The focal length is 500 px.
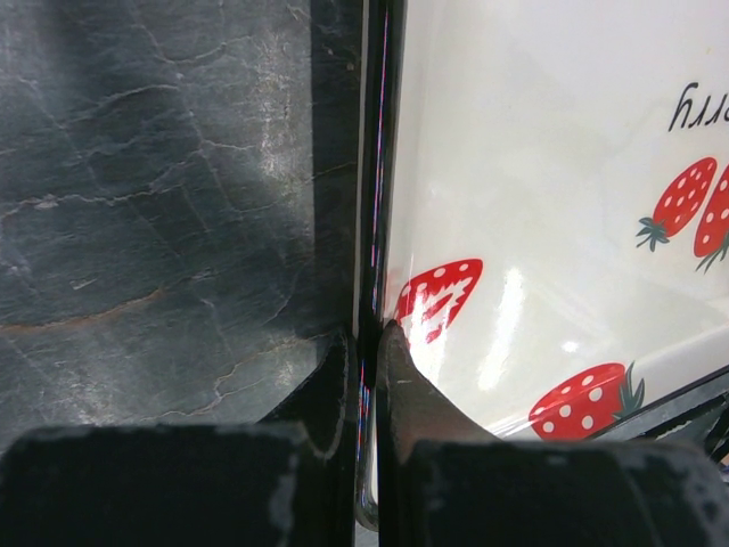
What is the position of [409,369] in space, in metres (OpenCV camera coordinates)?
(0.010, 0.021, 0.106)

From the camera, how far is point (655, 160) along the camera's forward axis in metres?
0.175

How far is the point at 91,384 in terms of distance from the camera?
0.399 ft

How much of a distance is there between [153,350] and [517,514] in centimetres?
11.3

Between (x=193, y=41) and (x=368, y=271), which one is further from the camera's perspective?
(x=368, y=271)

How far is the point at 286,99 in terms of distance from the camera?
10.8cm

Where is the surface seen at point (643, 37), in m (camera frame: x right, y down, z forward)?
(0.081, -0.069, 0.141)

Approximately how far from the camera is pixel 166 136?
10.1cm

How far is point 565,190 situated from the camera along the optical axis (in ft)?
0.527

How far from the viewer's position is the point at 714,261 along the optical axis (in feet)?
0.778

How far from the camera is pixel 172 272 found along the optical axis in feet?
0.382

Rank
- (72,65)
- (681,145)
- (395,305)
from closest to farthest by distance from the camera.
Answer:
(72,65) < (395,305) < (681,145)

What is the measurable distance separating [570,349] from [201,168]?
175mm

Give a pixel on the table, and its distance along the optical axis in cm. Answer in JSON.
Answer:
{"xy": [91, 228], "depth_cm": 10.3}

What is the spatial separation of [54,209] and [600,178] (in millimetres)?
158

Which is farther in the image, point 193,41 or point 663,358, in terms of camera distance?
point 663,358

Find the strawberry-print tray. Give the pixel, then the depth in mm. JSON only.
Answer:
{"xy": [546, 137], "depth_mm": 145}

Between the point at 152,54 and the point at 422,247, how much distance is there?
0.084 metres

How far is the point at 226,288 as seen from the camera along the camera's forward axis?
0.410ft
